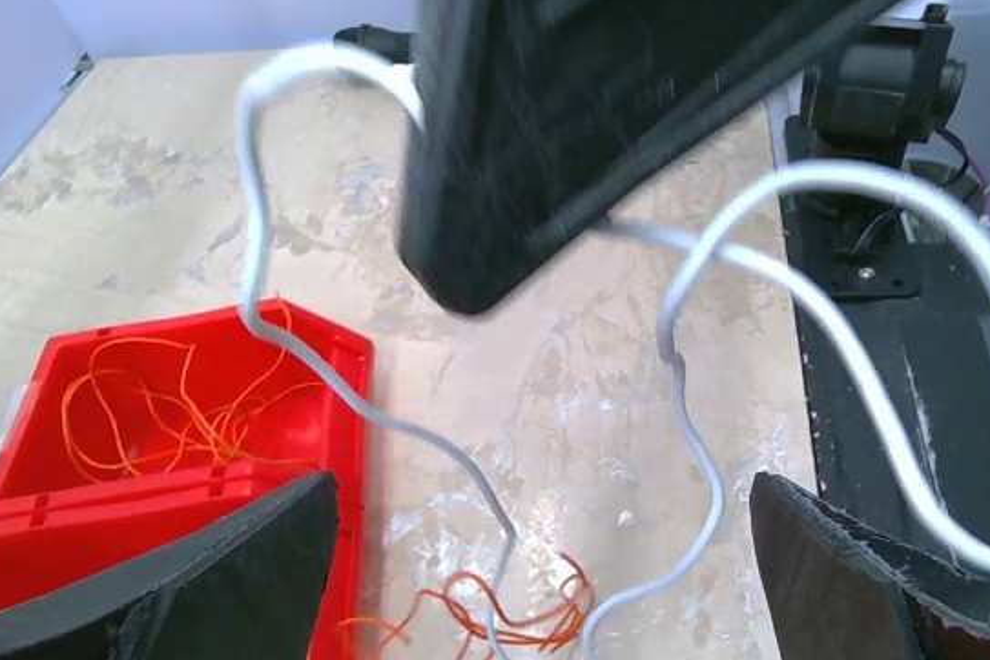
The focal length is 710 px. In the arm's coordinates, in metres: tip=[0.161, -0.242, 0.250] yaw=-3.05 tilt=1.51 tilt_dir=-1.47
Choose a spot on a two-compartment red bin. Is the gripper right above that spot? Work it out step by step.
Two-compartment red bin: pixel (68, 516)
Where the gripper would land: (541, 493)
Offset right in the image ≈ -0.255 m
Offset up in the image ≈ 0.084 m (as if seen from straight overhead; perspective puts the point's pixel below the landing spot)
Image right, in the arm's axes = (cos(yaw), sin(yaw)) = (cos(-3.05), sin(-3.05)) = (-0.996, -0.091)
Image up, in the arm's axes = (-sin(yaw), cos(yaw)) = (0.091, -0.996)
Move = offset right × image right + offset up × image up = -0.255 × (-0.996, -0.091) + 0.084 × (0.091, -0.996) = (0.262, -0.060) m
Target = tip + move = (0.161, -0.242) + (0.262, -0.060) = (0.423, -0.302) m
Length of the move = √(0.262² + (-0.060)²) = 0.269 m
Lined up (within 0.02 m)? 0.269 ≥ 0.02, so no
